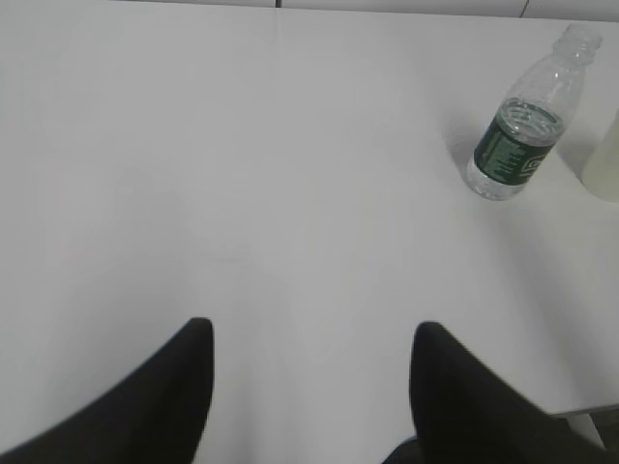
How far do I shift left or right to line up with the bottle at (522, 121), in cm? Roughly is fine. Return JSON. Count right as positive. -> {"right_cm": 18}
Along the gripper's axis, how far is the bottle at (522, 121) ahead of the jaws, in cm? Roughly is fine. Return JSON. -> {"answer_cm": 32}
